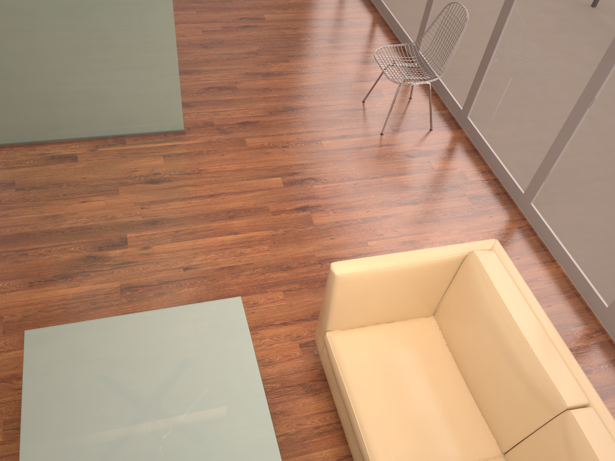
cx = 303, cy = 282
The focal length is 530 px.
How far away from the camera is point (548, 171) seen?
356cm

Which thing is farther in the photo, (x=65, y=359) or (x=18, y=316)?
(x=18, y=316)

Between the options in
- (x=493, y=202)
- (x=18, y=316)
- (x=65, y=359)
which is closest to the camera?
(x=65, y=359)

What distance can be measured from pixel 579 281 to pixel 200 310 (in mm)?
2478

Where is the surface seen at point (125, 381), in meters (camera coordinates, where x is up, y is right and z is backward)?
(-0.41, -0.72, -2.16)

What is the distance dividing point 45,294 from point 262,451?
175cm

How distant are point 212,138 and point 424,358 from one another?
2.44 meters

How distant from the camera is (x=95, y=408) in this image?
2.08 meters

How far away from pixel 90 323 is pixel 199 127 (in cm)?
227

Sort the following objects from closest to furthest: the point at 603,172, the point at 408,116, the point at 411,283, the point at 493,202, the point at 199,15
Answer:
the point at 411,283 → the point at 603,172 → the point at 493,202 → the point at 408,116 → the point at 199,15

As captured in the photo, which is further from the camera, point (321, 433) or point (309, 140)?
point (309, 140)

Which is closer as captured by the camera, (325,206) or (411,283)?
(411,283)

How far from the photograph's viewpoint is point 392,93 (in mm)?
4681

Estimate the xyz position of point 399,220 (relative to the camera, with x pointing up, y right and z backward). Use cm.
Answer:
(43, 67, -371)

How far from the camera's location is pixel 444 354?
2.59 metres

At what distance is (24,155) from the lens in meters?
3.71

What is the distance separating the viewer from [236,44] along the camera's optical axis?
491cm

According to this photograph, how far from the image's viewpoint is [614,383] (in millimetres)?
3065

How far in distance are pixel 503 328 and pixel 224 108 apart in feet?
9.82

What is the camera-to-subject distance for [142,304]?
3059mm

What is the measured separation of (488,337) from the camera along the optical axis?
2314mm

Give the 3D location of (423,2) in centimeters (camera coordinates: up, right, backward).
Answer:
(251, 107, -475)

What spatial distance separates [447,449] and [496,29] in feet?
10.1
